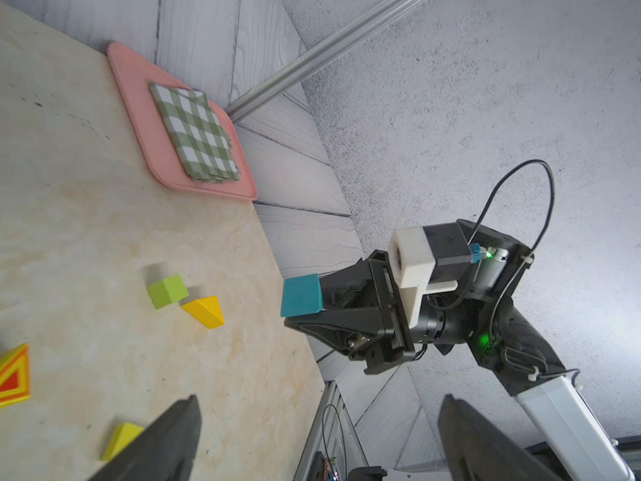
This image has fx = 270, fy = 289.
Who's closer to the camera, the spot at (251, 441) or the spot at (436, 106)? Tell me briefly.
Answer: The spot at (251, 441), I think.
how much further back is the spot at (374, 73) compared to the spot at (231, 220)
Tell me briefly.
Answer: About 118 millimeters.
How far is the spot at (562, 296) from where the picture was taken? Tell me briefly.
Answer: Close to 619 millimeters.
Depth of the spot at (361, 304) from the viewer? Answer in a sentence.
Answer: I'd say 233 millimeters.
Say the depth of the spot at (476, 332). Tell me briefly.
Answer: Roughly 271 millimeters from the viewpoint.
